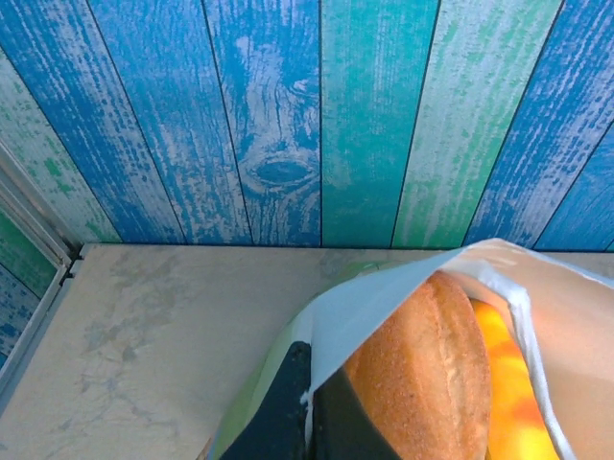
[request] Tell me the distance from the viewpoint to the surface at [580, 117].
[reply] 0.359 m or so.
[request] Checking: how far is the surface at [324, 147] from the surface at [153, 407]?
[reply] ~0.322 m
[request] Is it the case that the surface at [85, 28] lies farther from the camera than the surface at [324, 147]? (yes/no)
[reply] no
[request] Is the surface at [101, 90] nearer the camera than the surface at [82, 232] is? (yes/no)
[reply] yes
[request] Where along the depth axis is the surface at [153, 407], counting from the camera?
[reply] 0.375 m.
[request] Is the surface at [583, 126] more than 0.8 m from where the picture was taken? (yes/no)
[reply] no
